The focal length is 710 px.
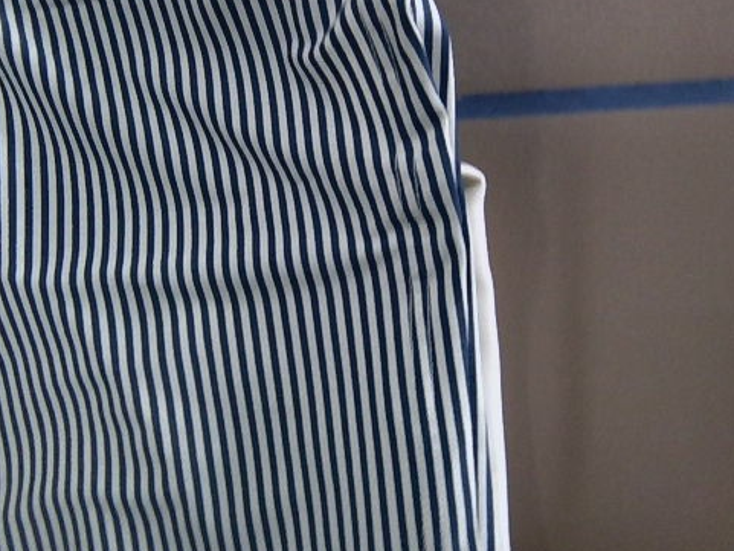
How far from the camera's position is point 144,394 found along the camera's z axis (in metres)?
0.28

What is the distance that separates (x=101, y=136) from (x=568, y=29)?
19.2 centimetres

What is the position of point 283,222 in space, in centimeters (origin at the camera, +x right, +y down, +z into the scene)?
(-3.4, -2.1, 28.0)

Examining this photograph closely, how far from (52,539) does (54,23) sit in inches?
8.53

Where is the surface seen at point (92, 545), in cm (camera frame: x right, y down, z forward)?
(-11.5, 11.4, 29.1)

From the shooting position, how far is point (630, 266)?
0.894 ft

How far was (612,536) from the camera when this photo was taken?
0.27m

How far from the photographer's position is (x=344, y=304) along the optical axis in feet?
0.92

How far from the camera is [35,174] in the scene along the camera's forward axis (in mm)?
291

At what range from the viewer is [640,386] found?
27.2 cm

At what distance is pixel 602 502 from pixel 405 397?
0.275 ft

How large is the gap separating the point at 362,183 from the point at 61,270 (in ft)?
0.43

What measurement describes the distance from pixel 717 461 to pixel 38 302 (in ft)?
0.90

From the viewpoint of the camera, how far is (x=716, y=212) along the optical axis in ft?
0.89

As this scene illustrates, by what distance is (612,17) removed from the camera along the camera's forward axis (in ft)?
0.90

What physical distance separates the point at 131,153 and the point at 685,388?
0.776ft

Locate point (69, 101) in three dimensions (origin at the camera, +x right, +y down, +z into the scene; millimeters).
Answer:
(-124, -72, 287)

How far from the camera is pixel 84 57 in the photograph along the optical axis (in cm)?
28.6
